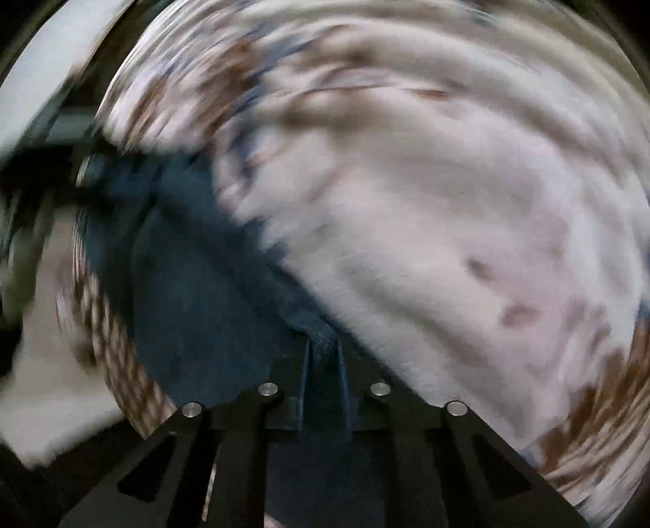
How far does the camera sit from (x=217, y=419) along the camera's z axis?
0.068 metres

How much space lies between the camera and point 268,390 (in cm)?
8.1

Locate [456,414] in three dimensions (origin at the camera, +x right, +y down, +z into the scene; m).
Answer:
(0.045, 0.046, 0.065)

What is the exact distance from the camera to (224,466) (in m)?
0.048

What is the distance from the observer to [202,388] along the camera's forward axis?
141 millimetres

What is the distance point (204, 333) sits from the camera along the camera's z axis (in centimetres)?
15.0

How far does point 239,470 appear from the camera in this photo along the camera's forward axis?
0.047 m

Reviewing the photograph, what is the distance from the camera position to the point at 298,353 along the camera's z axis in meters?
0.104

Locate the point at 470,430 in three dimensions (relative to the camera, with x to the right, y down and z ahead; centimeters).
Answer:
(4.8, 5.0, 5.7)

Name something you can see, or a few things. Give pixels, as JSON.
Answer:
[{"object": "pants", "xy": [211, 309]}, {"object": "checked cloth", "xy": [106, 325]}, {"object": "blanket", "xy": [447, 228]}]

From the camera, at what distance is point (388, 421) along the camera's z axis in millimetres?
67
